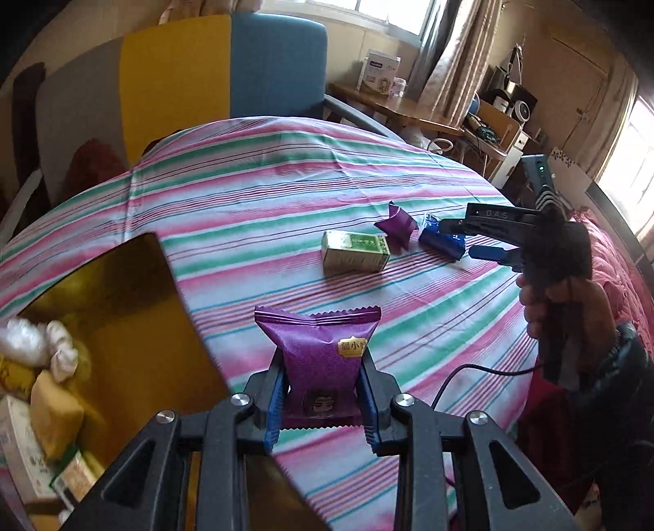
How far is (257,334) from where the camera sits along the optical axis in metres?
0.21

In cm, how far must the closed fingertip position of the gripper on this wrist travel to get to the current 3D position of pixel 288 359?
4.1

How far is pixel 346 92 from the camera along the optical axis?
89.3cm

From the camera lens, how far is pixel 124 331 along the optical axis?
182mm

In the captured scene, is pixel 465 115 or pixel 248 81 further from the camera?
pixel 465 115

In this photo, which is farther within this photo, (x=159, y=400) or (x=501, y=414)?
(x=501, y=414)

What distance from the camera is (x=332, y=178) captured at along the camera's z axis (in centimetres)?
38.7

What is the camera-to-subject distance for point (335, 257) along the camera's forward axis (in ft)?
0.86

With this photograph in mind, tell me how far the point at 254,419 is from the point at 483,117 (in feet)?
7.67

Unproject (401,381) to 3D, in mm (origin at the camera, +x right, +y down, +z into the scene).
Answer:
(73, 87, 209)

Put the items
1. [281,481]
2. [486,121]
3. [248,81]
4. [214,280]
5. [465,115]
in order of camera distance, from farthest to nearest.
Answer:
[486,121] > [465,115] > [248,81] > [214,280] > [281,481]

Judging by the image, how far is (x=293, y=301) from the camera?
241mm

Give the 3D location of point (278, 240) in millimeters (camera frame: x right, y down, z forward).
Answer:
(-50, -52, 284)

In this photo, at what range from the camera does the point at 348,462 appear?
0.16 meters

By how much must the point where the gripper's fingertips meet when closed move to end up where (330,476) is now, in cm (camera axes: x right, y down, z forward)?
(0.7, 11.0, 1.9)

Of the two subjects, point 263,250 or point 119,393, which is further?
point 263,250

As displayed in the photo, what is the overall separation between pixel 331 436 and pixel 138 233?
1.024ft

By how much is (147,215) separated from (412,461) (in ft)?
1.20

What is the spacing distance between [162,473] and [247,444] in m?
0.03

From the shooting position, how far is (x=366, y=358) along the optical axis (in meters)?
0.10

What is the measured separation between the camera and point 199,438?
6.0cm

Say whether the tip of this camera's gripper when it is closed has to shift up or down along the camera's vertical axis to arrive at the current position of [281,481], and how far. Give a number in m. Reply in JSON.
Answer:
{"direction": "down", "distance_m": 0.111}

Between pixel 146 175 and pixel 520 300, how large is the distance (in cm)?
51.6

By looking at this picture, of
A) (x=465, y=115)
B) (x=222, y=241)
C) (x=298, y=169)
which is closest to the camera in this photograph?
(x=222, y=241)

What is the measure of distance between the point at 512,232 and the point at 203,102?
2.893 feet

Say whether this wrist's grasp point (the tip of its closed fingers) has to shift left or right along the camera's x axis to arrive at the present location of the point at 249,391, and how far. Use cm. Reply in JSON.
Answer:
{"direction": "left", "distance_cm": 2.6}

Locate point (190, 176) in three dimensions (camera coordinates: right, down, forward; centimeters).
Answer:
(-20.0, -16.6, 32.1)
